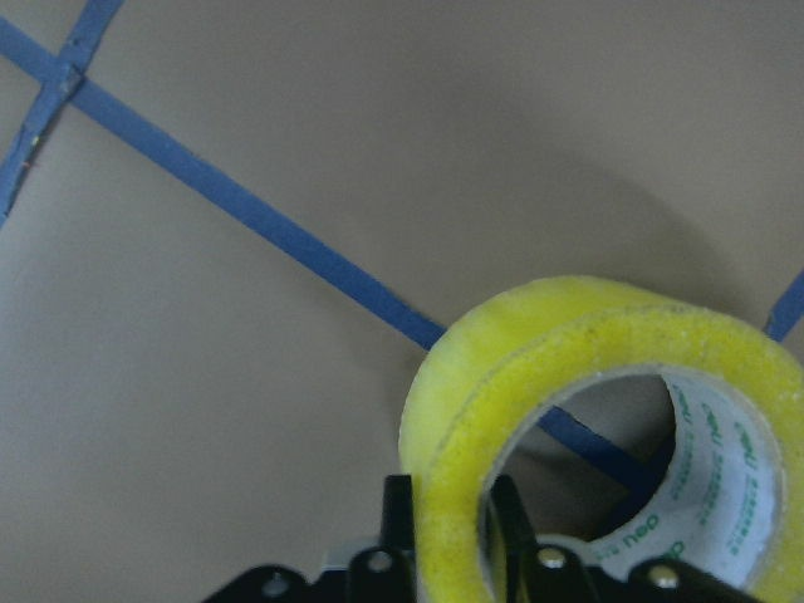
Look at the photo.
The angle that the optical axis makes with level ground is 81°.
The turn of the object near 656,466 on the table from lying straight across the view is 58°.
